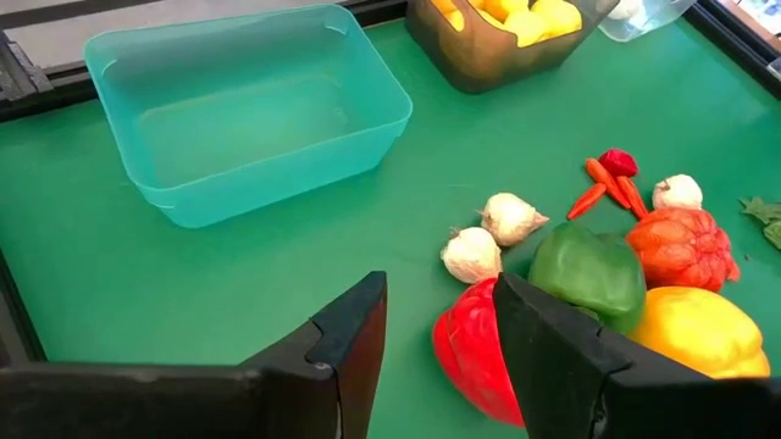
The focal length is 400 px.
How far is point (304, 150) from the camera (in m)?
0.249
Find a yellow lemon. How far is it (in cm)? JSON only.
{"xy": [527, 24], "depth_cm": 39.4}
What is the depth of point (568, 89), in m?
0.445
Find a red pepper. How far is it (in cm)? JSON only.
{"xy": [616, 159], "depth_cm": 38.4}
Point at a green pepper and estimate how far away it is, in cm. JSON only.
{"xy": [587, 270], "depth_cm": 25.9}
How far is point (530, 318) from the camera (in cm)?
7.9
